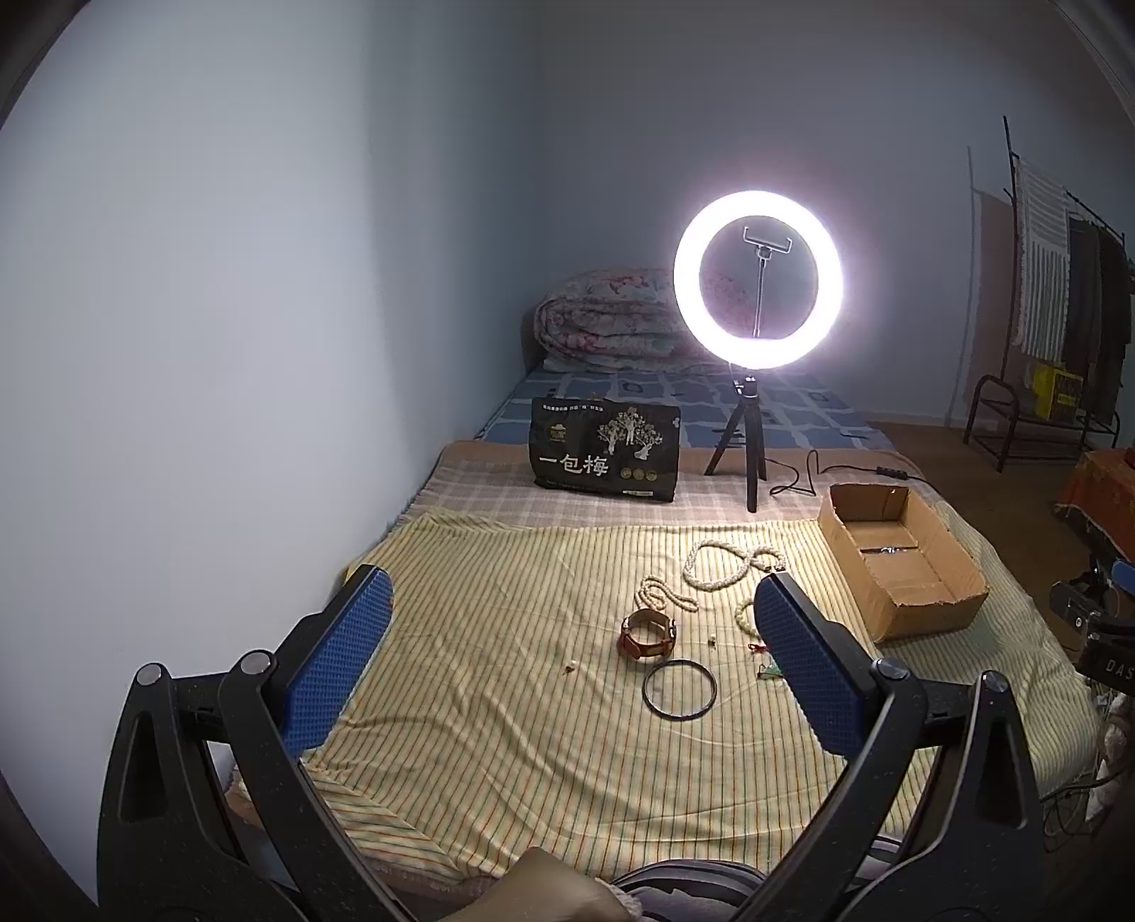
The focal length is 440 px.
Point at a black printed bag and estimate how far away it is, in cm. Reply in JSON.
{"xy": [593, 446], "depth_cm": 68.2}
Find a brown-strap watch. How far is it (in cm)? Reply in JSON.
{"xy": [652, 619], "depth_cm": 44.4}
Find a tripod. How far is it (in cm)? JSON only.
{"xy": [746, 408], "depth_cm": 64.0}
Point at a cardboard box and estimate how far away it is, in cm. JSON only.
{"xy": [923, 584], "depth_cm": 41.7}
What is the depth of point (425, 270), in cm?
70.0
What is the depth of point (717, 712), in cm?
33.2
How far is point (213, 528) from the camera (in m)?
0.298
